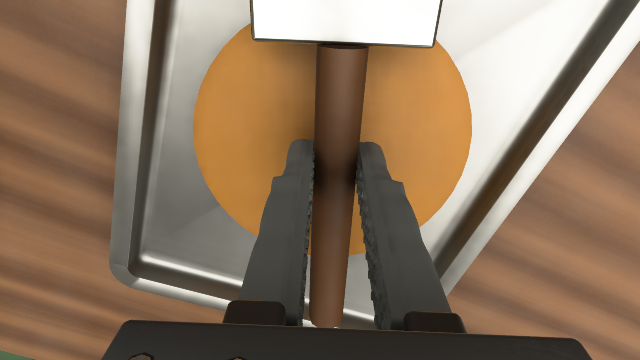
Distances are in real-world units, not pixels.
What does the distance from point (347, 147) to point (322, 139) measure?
1.1cm

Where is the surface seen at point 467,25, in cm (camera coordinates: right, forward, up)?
(7.1, 16.7, 7.4)

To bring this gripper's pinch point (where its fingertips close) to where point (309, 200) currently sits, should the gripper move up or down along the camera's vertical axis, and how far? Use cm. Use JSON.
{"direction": "down", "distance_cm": 1.8}

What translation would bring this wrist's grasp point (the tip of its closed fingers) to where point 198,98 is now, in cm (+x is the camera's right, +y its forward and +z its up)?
(-6.9, 1.0, 3.0)

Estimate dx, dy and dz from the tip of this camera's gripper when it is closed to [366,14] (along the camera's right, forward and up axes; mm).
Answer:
(10, -41, 49)

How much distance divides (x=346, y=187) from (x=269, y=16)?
75 millimetres

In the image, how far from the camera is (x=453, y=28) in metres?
0.168

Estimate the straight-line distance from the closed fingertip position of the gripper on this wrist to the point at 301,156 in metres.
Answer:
0.027

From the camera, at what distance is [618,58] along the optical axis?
0.159 m

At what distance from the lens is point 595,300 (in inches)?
10.20

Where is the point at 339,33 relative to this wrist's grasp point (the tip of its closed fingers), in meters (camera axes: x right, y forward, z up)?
(0.000, -0.037, 0.043)

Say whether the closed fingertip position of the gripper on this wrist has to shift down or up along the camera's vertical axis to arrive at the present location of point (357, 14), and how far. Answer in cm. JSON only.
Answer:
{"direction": "up", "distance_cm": 4.9}

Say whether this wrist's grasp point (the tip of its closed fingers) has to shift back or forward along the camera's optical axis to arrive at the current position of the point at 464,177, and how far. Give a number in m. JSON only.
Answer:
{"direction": "forward", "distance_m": 0.040}

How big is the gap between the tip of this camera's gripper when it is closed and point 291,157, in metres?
0.029

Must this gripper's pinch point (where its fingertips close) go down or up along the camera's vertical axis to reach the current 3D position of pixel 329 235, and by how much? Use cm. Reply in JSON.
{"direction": "down", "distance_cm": 3.8}

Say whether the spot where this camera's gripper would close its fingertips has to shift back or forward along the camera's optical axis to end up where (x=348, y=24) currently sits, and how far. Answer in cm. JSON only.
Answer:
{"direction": "back", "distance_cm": 3.9}

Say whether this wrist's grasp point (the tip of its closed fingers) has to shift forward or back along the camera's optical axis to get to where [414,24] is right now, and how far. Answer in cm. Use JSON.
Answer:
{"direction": "back", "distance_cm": 4.0}

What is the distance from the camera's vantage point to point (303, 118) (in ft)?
0.587

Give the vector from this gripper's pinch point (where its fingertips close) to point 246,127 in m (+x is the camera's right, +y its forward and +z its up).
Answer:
(-0.045, 0.014, 0.016)

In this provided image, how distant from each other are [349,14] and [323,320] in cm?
15.4
